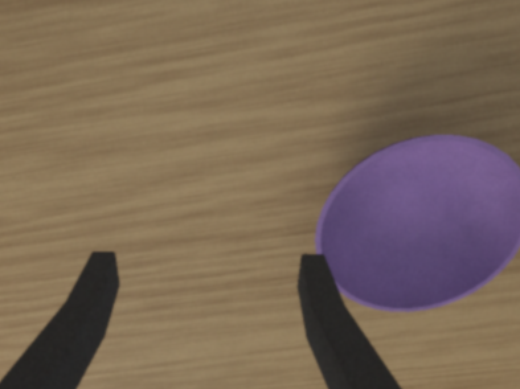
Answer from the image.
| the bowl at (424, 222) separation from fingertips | 7.4 in |
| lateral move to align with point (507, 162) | 5.8 in to the right |
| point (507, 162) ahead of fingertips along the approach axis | 4.0 in |
